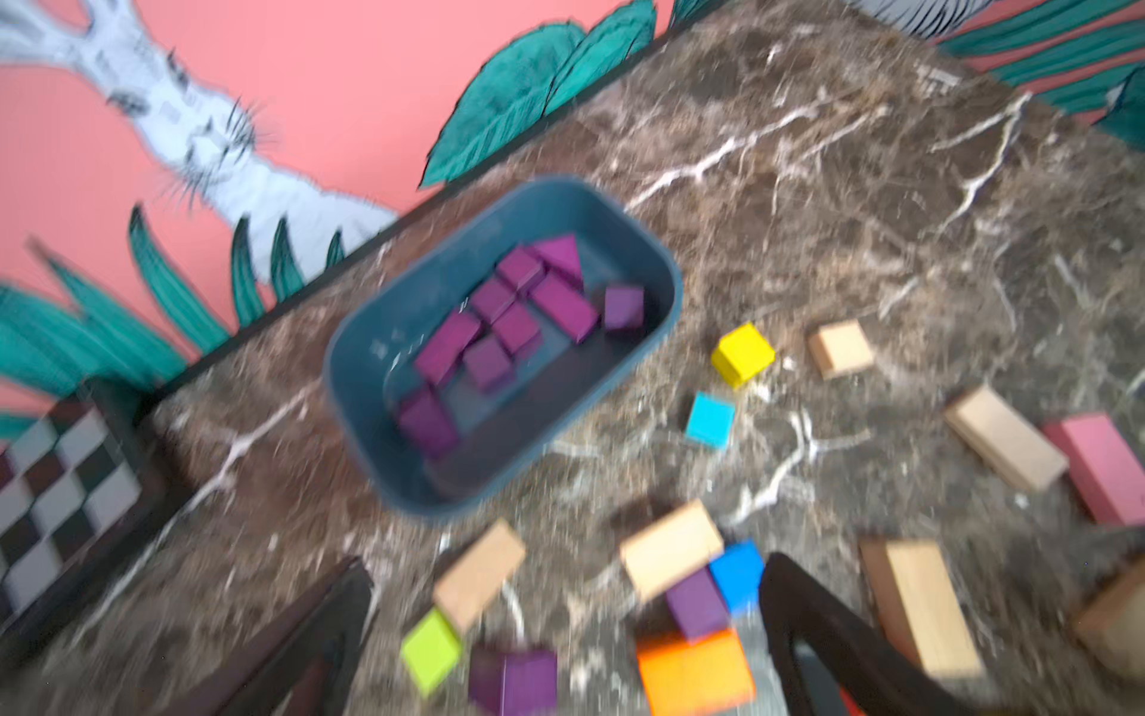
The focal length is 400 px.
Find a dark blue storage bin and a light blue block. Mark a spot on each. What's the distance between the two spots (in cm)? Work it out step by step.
Dark blue storage bin: at (507, 423), depth ≈ 31.8 cm
Light blue block: at (713, 413), depth ≈ 29.2 cm
Difference in the image plane ≈ 15.4 cm
Depth difference = 31.8 - 29.2 = 2.6 cm
Total distance = √(difference in the image plane² + depth difference²) = √(15.4² + 2.6²) = 15.6 cm
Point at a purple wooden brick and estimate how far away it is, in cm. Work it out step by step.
Position in the image: (510, 679)
Opposite edges: (469, 681), (556, 681)
Apparent size = 556 - 469 = 87 px
True size ≈ 5.6 cm
Distance from the camera = focal length × true size / apparent size = 400 × 5.6 / 87 = 25.7 cm
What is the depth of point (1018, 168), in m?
0.351
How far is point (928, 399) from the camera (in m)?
0.292
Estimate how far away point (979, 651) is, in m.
0.238
